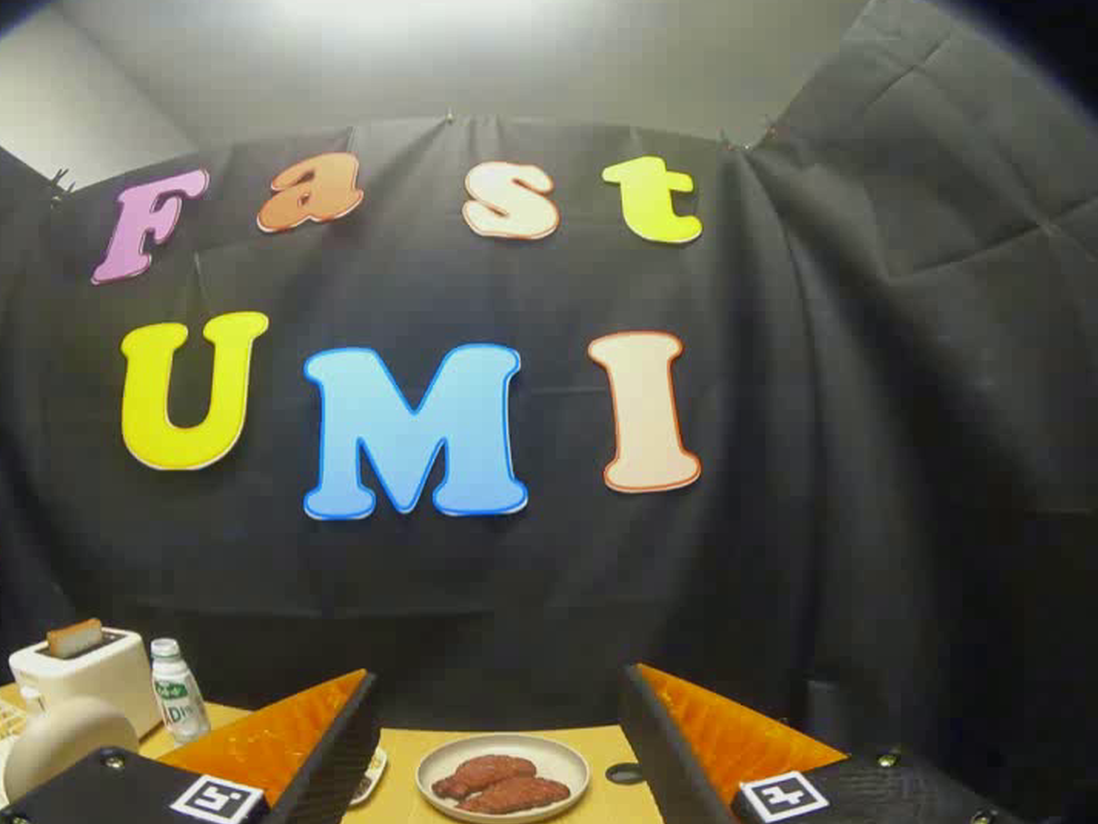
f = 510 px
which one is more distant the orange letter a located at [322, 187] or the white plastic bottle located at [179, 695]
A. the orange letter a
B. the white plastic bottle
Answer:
A
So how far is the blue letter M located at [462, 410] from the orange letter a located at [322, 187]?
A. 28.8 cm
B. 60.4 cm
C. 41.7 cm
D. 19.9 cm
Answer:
B
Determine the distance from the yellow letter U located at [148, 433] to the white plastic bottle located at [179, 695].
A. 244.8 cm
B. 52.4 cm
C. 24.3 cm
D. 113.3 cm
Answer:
B
